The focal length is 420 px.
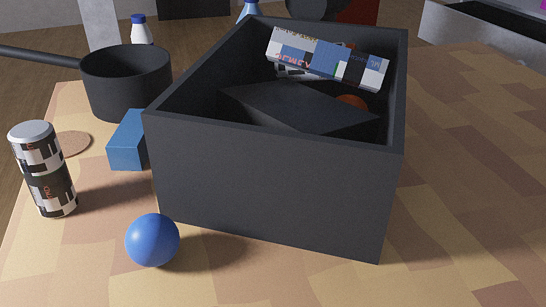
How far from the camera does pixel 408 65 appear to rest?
1034 mm

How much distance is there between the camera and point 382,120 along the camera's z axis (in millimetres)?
811

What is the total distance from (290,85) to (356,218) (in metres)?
0.276

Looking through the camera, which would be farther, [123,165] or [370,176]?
[123,165]

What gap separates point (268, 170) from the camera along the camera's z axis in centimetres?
48.6

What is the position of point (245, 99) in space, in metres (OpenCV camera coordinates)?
(-0.039, -0.077, 0.595)

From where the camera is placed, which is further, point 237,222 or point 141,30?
point 141,30

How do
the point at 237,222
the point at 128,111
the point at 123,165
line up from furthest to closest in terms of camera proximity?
the point at 128,111
the point at 123,165
the point at 237,222

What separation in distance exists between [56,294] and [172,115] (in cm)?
24.8

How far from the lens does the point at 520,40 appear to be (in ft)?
3.685

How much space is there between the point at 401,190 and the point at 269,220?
233 mm

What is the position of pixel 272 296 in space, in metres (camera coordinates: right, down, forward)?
(0.000, 0.167, 0.486)

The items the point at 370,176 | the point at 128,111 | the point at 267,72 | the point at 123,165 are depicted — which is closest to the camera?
the point at 370,176

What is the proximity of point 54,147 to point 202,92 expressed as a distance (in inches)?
8.40

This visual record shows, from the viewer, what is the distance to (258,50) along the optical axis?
829mm

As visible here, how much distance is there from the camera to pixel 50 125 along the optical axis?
1.767ft

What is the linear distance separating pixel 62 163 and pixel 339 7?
0.624 metres

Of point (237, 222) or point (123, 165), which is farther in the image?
point (123, 165)

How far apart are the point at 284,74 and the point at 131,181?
1.000 feet

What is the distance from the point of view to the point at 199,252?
1.770ft

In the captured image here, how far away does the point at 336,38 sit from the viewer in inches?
30.47

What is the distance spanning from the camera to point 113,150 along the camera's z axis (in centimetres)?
65.3

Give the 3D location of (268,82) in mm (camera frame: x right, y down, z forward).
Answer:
(-7, -116, 684)
